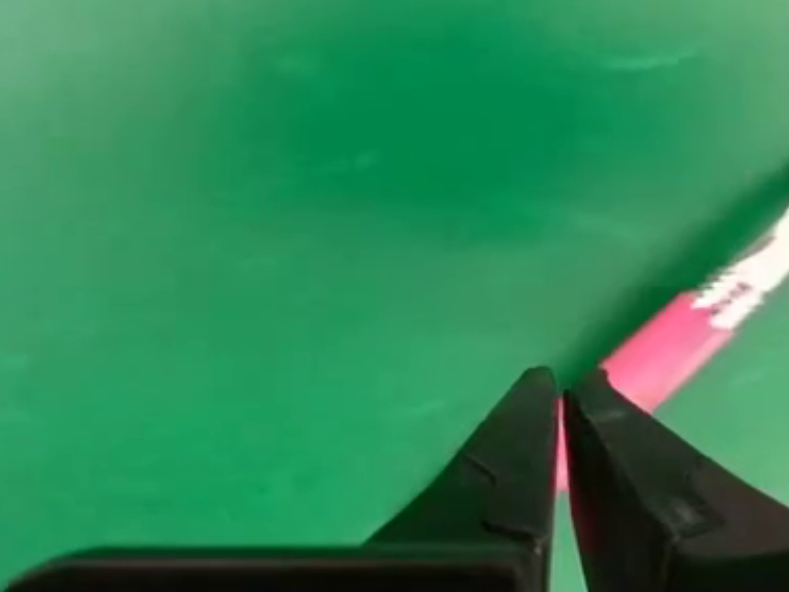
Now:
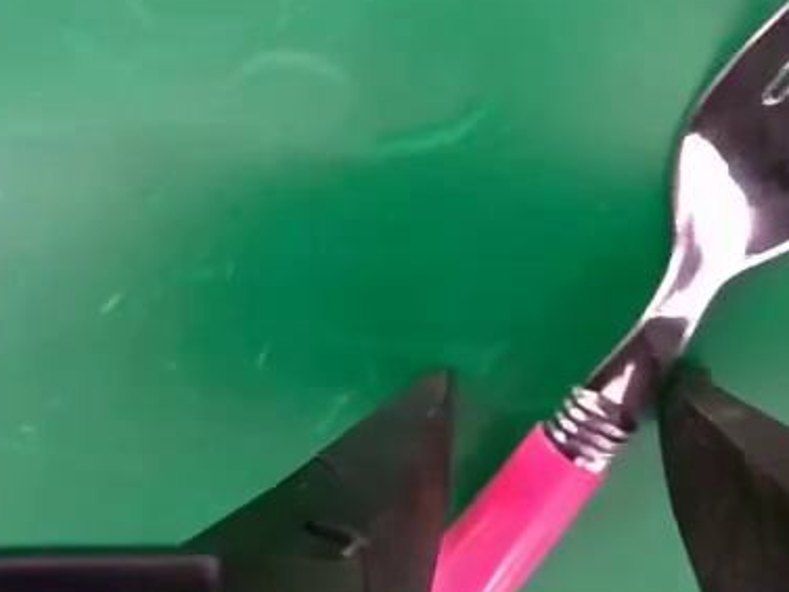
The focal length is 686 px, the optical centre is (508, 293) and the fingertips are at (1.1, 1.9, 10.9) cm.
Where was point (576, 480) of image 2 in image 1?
[711, 334]
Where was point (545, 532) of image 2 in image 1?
[684, 369]
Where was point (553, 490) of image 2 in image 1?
[691, 340]
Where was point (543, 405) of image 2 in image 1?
[686, 280]
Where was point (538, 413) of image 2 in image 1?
[682, 286]
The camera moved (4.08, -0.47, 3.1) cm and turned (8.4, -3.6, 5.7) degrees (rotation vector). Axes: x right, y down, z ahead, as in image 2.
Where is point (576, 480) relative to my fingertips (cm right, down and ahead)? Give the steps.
Same point in image 1: (711, 334)
Lens distortion: small
Corrected for the turn = (711, 334) rotated by (-8.4, 3.6, -5.7) degrees = (771, 415)
Parallax in x = 771 - 576 = 195 px
Pixels from centre = 771 - 508 = 263 px
Depth = (focal length * move right - pixels from centre * move ahead) / parallax = (686 * 4.08 - 263 * 3.1) / 195 = (2798.88 - 815.3) / 195 = 1983.58 / 195 = 10.2 cm
Right of the camera = (x - centre x) * depth / focal length = (576 - 508) * 10.2 / 686 = 1.0 cm
Down from the camera = (y - centre y) * depth / focal length = (480 - 293) * 10.2 / 686 = 2.8 cm
Offset = (right, down, depth) - fingertips = (1.0, 2.8, 10.2) - (1.1, 1.9, 10.9) = (-0.1, 0.9, -0.7) cm
Between the fingers? yes
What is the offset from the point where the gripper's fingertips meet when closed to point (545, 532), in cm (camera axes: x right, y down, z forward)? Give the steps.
Same point in image 1: (684, 369)
Lens distortion: small
Corrected for the turn = (684, 369) rotated by (-8.4, 3.6, -5.7) degrees = (748, 454)
Parallax in x = 748 - 545 = 203 px
Pixels from centre = 748 - 508 = 240 px
Depth = (focal length * move right - pixels from centre * move ahead) / parallax = (686 * 4.08 - 240 * 3.1) / 203 = (2798.88 - 744) / 203 = 2054.88 / 203 = 10.1 cm
Right of the camera = (x - centre x) * depth / focal length = (545 - 508) * 10.1 / 686 = 0.5 cm
Down from the camera = (y - centre y) * depth / focal length = (532 - 293) * 10.1 / 686 = 3.5 cm
Offset = (right, down, depth) - fingertips = (0.5, 3.5, 10.1) - (1.1, 1.9, 10.9) = (-0.6, 1.6, -0.8) cm
Between the fingers? maybe
